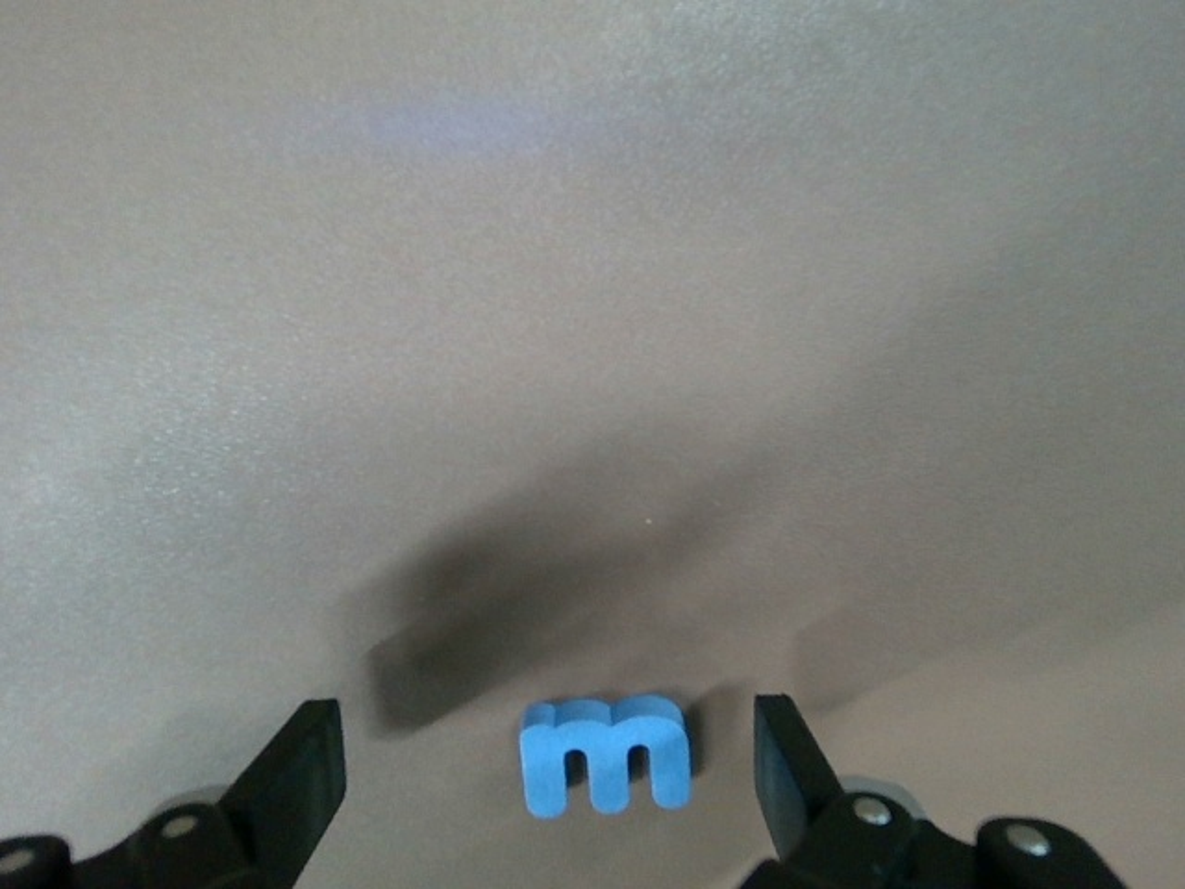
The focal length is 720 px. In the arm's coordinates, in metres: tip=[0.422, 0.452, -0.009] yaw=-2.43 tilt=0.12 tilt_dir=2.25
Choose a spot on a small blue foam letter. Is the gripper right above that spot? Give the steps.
Small blue foam letter: at (602, 730)
Spot straight below the gripper: (549, 708)
Error right in the image ≈ 0.012 m
Error up in the image ≈ 0.002 m
Image right, in the arm's axes = (cos(yaw), sin(yaw)) = (cos(-2.43), sin(-2.43)) = (-0.757, -0.653)
Image up, in the arm's axes = (-sin(yaw), cos(yaw)) = (0.653, -0.757)
Move = error right × image right + error up × image up = 0.012 × (-0.757, -0.653) + 0.002 × (0.653, -0.757) = (-0.008, -0.009) m
Goal = tip + move = (0.422, 0.452) + (-0.008, -0.009) = (0.414, 0.443) m
Length of the move = √((-0.008)² + (-0.009)²) = 0.012 m
Lined up (within 0.02 m)? 0.012 < 0.02, so yes
